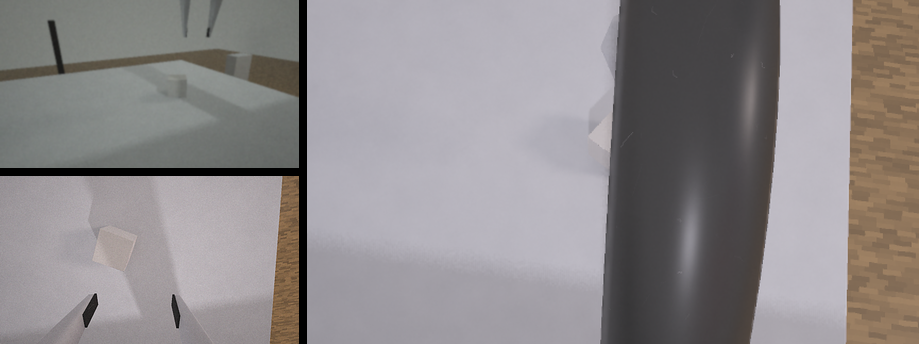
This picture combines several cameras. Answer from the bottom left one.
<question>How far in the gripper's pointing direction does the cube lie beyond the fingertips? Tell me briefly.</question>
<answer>111 mm ahead.</answer>
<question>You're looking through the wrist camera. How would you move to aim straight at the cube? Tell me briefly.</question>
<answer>Correction is 40 mm to the left and 10 mm up.</answer>
